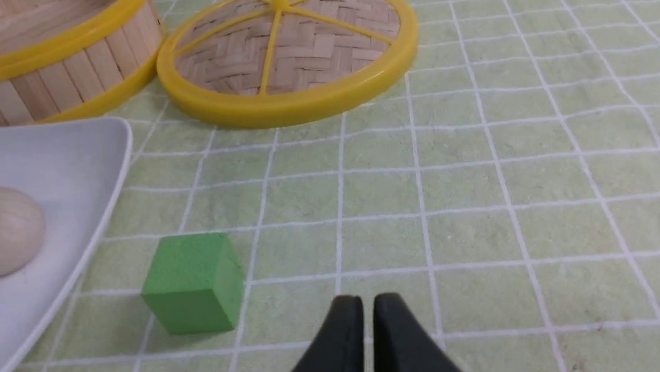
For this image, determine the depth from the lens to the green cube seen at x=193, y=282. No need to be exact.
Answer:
approximately 24 centimeters
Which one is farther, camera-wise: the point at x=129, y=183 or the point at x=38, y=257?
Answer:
the point at x=129, y=183
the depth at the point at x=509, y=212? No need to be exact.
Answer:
approximately 29 centimeters
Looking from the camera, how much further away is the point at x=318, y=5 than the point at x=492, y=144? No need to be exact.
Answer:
approximately 12 centimeters
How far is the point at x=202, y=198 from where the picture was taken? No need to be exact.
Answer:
approximately 34 centimeters
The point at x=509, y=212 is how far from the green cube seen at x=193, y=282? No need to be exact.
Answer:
approximately 17 centimeters
